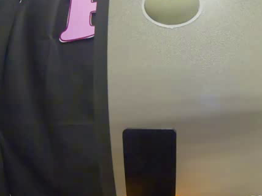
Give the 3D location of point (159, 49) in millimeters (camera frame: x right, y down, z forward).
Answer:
(21, -42, 144)

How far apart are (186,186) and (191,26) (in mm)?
143

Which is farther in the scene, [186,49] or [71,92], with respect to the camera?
[71,92]

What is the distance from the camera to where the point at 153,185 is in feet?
0.339

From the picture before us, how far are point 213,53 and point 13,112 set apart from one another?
617mm

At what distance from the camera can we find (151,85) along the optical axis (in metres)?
0.144

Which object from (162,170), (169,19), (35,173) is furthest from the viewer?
(35,173)

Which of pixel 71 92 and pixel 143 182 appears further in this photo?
pixel 71 92

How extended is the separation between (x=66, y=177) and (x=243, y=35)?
1.945 feet

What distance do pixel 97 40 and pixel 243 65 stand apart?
11.7cm

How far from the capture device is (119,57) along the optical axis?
15.1cm

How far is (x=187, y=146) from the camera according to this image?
0.447 ft

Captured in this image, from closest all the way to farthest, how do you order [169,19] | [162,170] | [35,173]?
[162,170], [169,19], [35,173]

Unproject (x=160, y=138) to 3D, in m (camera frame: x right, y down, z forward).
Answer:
(0.016, 0.025, 0.106)

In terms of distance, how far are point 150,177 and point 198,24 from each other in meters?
0.129

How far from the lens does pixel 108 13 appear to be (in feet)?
0.510

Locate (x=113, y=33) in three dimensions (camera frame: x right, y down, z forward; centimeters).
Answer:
(-1.6, -6.0, 15.3)

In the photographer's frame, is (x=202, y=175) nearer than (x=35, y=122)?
Yes

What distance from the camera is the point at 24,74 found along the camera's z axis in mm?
560

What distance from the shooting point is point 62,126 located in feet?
1.787

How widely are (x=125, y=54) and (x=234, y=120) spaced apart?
0.327 ft

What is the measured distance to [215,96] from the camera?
132mm

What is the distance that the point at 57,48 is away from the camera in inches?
22.20
